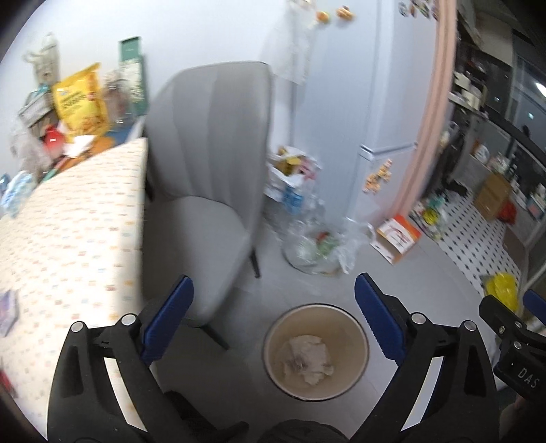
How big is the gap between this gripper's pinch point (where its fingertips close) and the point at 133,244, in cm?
19.2

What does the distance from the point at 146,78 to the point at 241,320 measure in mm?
1141

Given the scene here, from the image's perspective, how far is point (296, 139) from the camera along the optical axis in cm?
112.7

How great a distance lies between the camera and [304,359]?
563mm

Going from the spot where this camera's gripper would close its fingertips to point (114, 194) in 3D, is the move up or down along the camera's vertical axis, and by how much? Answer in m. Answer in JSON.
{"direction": "up", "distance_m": 0.073}

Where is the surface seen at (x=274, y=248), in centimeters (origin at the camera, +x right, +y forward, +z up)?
(1.1, 112.7, -16.5)

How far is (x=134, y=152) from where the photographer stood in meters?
0.379

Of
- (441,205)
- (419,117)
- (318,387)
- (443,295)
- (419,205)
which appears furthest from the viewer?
(419,205)

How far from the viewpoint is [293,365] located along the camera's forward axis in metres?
0.554

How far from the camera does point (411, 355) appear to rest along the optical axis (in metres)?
0.046

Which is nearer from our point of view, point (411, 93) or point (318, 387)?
point (318, 387)

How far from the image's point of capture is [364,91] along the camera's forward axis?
617mm

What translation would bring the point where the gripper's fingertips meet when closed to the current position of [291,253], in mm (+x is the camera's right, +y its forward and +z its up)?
(87, 810, -125)

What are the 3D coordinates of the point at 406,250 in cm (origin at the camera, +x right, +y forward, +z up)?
(73.6, 98.0, -17.6)

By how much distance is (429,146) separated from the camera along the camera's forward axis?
82.7 cm

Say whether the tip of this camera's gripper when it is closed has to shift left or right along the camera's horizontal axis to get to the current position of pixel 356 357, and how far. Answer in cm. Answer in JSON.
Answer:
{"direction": "right", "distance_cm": 21.0}

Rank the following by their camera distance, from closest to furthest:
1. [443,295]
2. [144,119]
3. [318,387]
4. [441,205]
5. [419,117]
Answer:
[318,387]
[144,119]
[419,117]
[443,295]
[441,205]

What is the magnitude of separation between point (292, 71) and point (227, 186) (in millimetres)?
647

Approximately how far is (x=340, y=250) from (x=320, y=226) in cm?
26.3

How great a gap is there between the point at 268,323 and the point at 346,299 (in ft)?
1.277

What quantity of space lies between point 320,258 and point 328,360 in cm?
44.9

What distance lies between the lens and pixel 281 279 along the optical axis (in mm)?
994

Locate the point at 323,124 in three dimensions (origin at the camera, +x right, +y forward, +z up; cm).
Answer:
(23.6, 88.8, 43.4)

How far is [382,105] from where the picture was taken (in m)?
0.581

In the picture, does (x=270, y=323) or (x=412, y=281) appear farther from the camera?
(x=412, y=281)

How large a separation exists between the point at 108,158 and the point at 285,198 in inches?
30.07

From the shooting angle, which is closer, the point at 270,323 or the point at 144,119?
the point at 144,119
